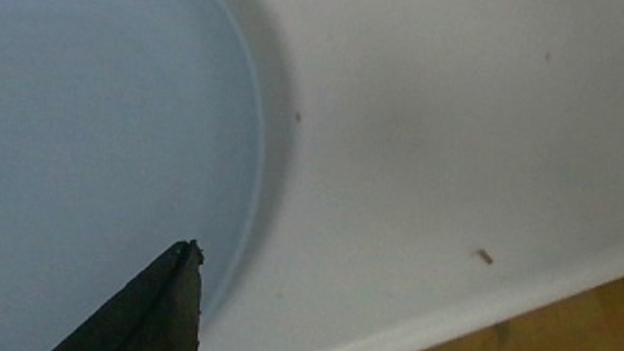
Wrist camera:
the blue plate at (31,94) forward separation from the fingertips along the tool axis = 18.9 cm
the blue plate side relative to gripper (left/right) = left
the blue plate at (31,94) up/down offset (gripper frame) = 9.3 cm down
